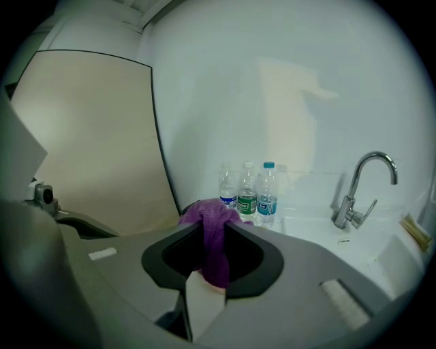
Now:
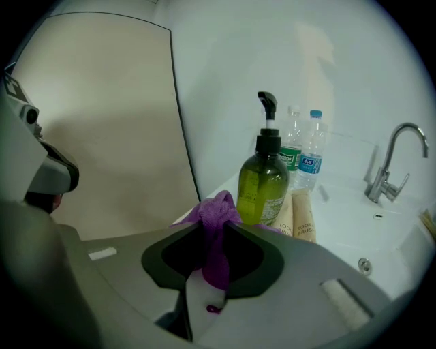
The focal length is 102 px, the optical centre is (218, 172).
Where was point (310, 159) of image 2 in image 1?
[263, 204]
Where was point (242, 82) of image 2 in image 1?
[209, 131]
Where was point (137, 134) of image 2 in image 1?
[125, 179]
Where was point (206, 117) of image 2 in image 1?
[184, 161]
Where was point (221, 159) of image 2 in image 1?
[199, 196]
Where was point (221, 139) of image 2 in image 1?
[197, 180]
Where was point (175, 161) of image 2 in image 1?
[161, 198]
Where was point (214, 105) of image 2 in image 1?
[189, 151]
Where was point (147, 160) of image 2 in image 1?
[136, 201]
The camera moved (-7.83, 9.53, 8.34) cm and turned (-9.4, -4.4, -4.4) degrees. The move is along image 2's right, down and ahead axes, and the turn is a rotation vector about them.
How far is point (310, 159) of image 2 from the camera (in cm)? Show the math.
Match in image 1: (263, 204)
Lens distortion: too large to triangulate
Estimated depth ≈ 21.0 cm
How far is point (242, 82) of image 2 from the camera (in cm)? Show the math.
Match in image 1: (209, 131)
Lens distortion: too large to triangulate
Estimated depth ≈ 30.9 cm
